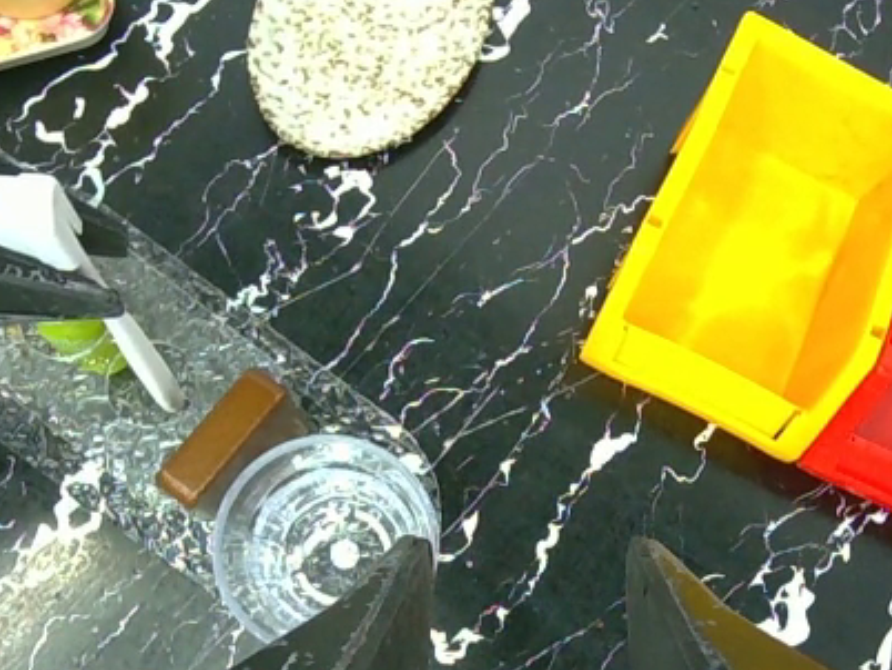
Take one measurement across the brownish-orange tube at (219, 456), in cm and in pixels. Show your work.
Actual size ≈ 5.9 cm
Edge pixels: (177, 499), (287, 390)
Apparent size = sqrt((287 - 177)^2 + (499 - 390)^2) = 155 px
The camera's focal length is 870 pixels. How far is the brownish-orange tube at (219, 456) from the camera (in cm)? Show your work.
Depth = focal length * actual size / apparent size = 870 * 5.9 / 155 = 33.1 cm
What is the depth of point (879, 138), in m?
0.44
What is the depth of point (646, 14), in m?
0.50
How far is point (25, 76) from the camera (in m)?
0.43
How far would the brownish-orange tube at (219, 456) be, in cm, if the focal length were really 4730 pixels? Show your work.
Depth = focal length * actual size / apparent size = 4730 * 5.9 / 155 = 180.0 cm
